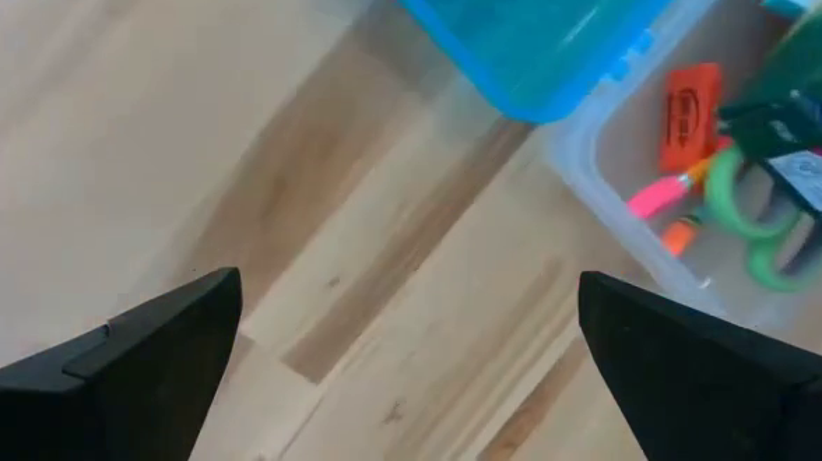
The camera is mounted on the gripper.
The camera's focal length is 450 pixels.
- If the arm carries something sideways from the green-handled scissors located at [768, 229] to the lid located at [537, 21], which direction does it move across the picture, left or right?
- Left.
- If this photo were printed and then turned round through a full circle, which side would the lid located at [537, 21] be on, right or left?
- Right.
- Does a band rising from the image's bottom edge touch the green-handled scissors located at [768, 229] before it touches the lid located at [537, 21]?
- Yes.
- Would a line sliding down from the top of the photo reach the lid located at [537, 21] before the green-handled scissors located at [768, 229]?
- Yes.
